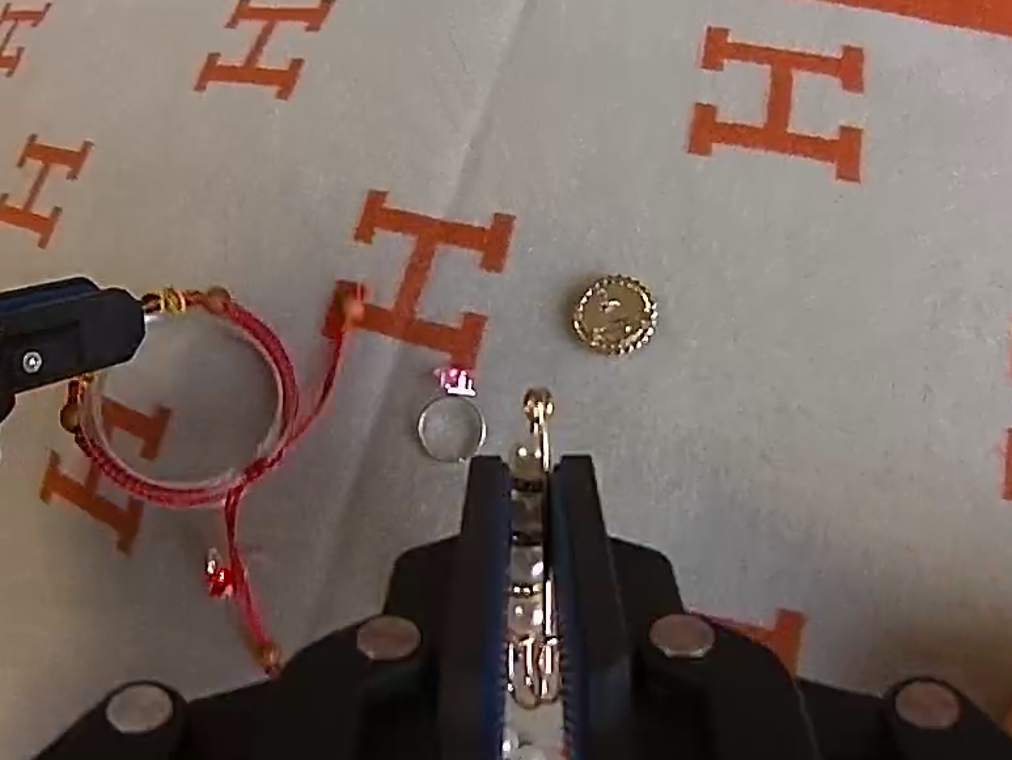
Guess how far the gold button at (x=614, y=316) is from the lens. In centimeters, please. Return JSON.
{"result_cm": 18.9}

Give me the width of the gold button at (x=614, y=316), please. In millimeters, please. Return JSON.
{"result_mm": 20}

